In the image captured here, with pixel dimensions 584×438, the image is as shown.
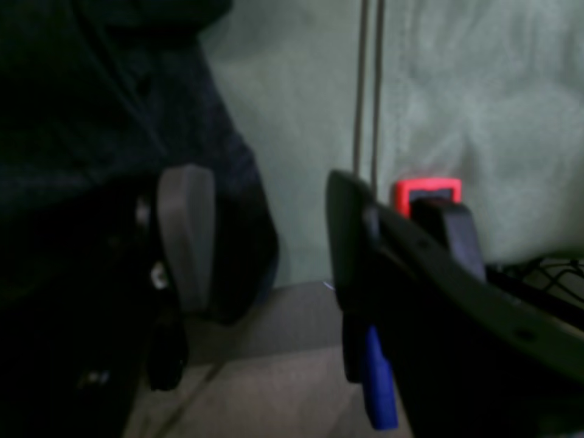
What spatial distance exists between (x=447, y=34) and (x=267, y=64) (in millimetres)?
83

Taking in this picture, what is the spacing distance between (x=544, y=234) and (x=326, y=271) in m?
0.113

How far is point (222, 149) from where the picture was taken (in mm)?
134

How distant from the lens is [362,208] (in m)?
0.086

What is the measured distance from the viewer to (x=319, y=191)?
15.7 centimetres

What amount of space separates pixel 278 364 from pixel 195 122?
3.075ft

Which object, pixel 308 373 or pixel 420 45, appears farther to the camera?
pixel 308 373

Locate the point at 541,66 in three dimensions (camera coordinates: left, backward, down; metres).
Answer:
(-0.117, -0.164, -0.072)

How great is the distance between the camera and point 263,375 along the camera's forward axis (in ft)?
3.119

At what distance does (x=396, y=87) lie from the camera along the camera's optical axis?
15.4cm

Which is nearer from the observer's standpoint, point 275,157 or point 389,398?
point 275,157

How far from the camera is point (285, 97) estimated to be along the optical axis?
0.147m

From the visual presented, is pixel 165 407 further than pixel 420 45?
Yes

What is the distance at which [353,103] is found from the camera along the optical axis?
152 mm

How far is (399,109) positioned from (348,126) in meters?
0.025

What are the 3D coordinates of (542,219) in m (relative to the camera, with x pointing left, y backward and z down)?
(-0.124, -0.174, 0.000)

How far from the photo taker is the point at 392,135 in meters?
0.157

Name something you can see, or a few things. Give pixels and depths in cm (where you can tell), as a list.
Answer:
- small red clamp [426,192]: 15.8 cm
- dark cloth [30,152]
